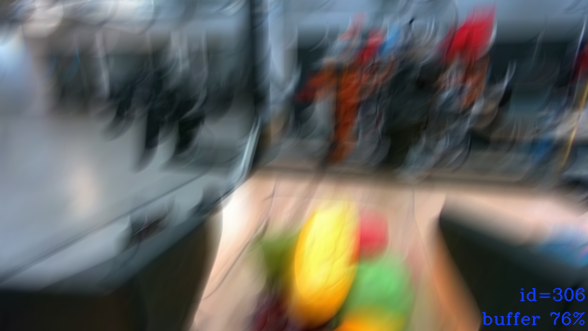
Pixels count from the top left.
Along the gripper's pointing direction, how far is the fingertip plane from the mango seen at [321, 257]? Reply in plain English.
Counting only the direction the gripper points, the mango seen at [321, 257] is ahead of the jaw tips by 9.4cm.
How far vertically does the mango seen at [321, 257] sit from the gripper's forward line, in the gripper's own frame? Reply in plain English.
Aligning the fingers with the mango seen at [321, 257], as seen in the wrist camera, takes a vertical move of 9.1cm down.
